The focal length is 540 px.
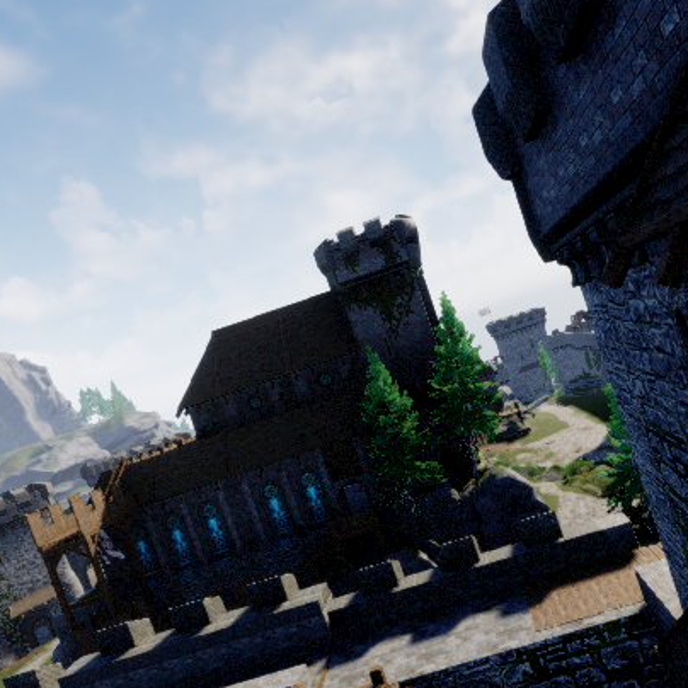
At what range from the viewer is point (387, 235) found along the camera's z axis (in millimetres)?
42066

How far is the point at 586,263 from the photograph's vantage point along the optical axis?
1047 cm

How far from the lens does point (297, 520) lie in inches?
1606

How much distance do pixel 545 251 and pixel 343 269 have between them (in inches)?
1232

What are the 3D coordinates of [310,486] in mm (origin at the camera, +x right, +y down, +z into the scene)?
(-2229, 10767, 41063)

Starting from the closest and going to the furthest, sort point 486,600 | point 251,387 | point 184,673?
point 486,600
point 184,673
point 251,387

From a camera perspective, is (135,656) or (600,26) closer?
(600,26)

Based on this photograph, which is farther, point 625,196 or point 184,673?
point 184,673

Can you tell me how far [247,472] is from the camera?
137 ft

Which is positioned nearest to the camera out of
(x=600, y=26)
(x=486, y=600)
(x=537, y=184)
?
(x=600, y=26)

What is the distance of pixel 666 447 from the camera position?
9079 millimetres

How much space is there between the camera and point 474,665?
48.0ft

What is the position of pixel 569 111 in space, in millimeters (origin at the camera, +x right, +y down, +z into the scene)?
(3371, -3422, 7852)

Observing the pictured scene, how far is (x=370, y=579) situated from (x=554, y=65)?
55.1ft

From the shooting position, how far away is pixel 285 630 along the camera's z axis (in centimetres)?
1894

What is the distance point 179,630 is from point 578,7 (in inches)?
863

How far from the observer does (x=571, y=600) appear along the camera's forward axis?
1559 centimetres

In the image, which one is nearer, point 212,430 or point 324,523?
point 324,523

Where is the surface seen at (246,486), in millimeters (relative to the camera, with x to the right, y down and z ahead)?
(-6996, 10717, 41456)

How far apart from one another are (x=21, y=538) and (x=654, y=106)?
77.0m

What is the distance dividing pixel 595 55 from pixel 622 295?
13.6 ft

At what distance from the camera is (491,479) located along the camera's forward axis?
36096 mm

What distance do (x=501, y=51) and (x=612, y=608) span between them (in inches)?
569
